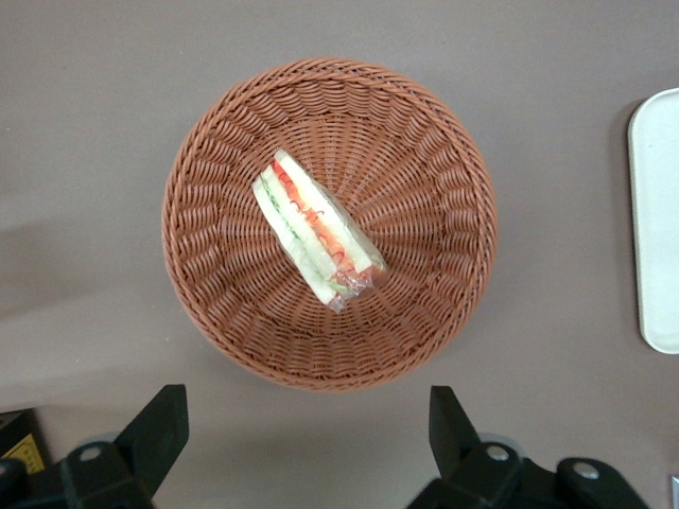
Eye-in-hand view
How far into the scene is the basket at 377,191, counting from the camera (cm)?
38.4 centimetres.
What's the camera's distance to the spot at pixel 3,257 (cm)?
41.8 centimetres.
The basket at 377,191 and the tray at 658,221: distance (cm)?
28.6 centimetres.
